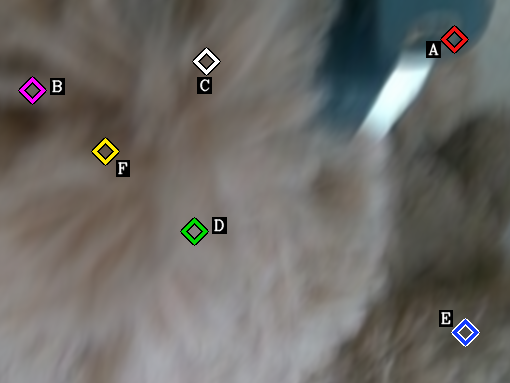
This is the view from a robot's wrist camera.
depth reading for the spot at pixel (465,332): 6.5 in
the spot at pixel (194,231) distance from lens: 2.7 in
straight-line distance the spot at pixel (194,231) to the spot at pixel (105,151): 0.6 in
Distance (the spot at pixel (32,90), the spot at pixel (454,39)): 2.0 in
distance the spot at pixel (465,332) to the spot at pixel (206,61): 5.0 in
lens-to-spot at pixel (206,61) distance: 2.5 in
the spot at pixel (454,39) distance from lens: 3.2 in
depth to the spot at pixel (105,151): 2.4 in
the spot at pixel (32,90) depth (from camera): 2.3 in
